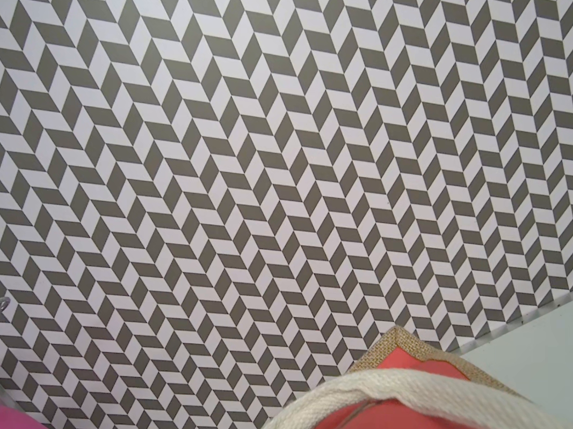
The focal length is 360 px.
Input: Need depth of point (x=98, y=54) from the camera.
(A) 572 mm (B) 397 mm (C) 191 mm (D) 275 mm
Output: (B) 397 mm
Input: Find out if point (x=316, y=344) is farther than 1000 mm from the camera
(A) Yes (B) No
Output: (B) No
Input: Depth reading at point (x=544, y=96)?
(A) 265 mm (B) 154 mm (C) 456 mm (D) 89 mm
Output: (C) 456 mm
